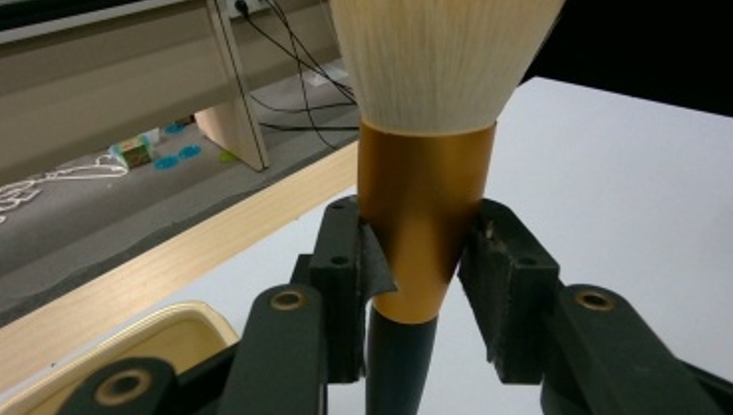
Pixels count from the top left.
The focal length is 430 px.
<question>Figure out whether point (219,145) or point (193,231) is nearer the camera.</question>
<answer>point (193,231)</answer>
<question>Can you tell if point (22,221) is more than 80 centimetres away from the camera?</question>
<answer>yes</answer>
<question>Depth of point (183,278) from the viewer?</question>
<answer>37.4 centimetres</answer>
<question>I'm trying to tell which is farther from the camera, point (161,261) or point (100,0).</question>
<answer>point (100,0)</answer>
<question>I'd like the distance from the camera to point (287,118).</question>
<answer>217.0 centimetres</answer>
<question>How much distance lies between point (22,221) and point (193,231), point to point?</question>
<answer>168.1 centimetres</answer>
